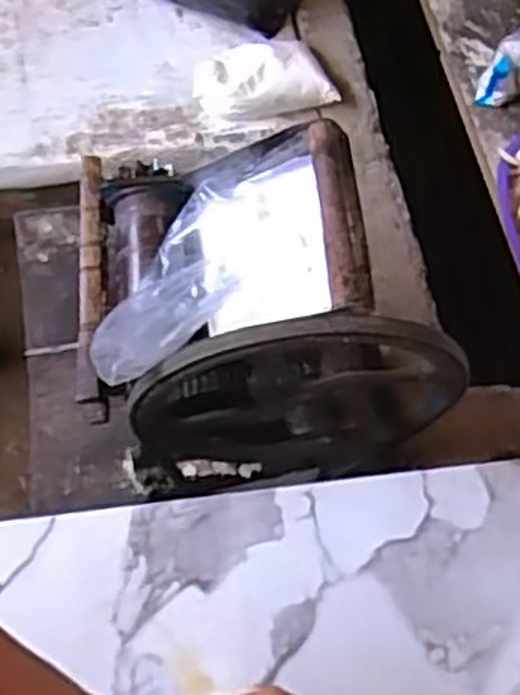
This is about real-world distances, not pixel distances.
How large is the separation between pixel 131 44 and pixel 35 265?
376mm

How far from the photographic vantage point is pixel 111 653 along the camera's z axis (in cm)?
61.9

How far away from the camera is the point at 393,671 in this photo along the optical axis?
624 mm

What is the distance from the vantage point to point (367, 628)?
63.4 cm

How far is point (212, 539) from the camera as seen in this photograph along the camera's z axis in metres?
0.655

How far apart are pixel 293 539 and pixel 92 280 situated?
0.851 feet

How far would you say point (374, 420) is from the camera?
759 millimetres

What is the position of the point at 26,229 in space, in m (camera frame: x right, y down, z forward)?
(-0.259, -0.134, 1.010)

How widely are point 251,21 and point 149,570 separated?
768 mm

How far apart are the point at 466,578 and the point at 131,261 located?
0.351 meters

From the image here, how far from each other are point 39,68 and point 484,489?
78.0 cm

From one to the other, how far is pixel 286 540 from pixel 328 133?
0.308 metres

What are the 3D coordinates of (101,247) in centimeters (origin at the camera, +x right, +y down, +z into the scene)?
(-13.1, -8.5, 75.0)

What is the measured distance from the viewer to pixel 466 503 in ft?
2.229

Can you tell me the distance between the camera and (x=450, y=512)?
0.676 meters

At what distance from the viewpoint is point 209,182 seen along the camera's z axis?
734 mm

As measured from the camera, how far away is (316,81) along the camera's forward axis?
109.1 cm

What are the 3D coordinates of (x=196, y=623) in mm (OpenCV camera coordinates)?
(-42, 183, 631)
